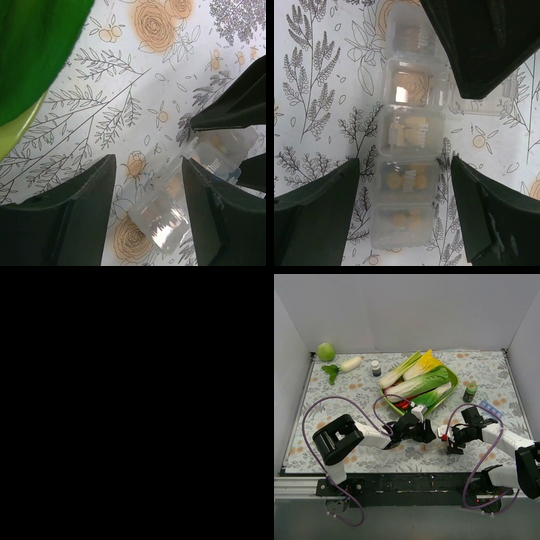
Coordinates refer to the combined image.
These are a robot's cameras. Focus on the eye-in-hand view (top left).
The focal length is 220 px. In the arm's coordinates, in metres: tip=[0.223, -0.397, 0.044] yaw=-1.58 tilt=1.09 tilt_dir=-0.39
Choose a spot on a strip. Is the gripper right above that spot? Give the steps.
Strip: at (163, 219)
Spot straight below the gripper: (132, 160)
Offset right in the image ≈ 0.013 m
Offset up in the image ≈ -0.041 m
Image right, in the arm's axes = (cos(yaw), sin(yaw)) = (cos(-1.58), sin(-1.58)) = (-0.009, -1.000)
Image up, in the arm's axes = (-sin(yaw), cos(yaw)) = (1.000, -0.009)
Move = offset right × image right + offset up × image up = 0.013 × (-0.009, -1.000) + (-0.041) × (1.000, -0.009) = (-0.041, -0.013) m
New position = tip + move = (0.223, -0.397) + (-0.041, -0.013) = (0.182, -0.410) m
Distance to move = √((-0.041)² + (-0.013)²) = 0.043 m
Lined up (within 0.02 m)? 0.043 ≥ 0.02, so no
